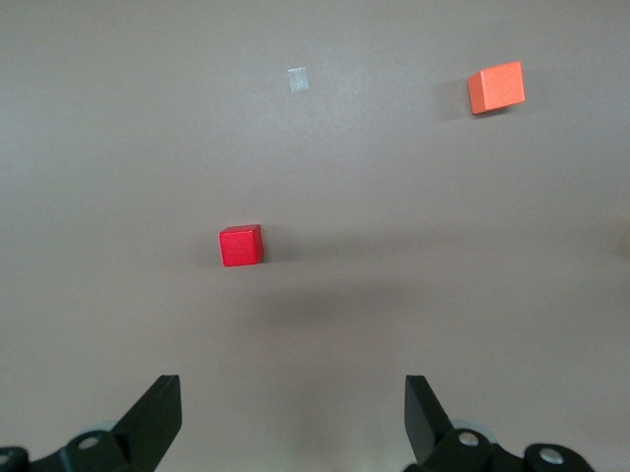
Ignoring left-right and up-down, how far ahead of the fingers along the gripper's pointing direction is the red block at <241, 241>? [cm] 35.0 cm
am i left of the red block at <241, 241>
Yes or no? no
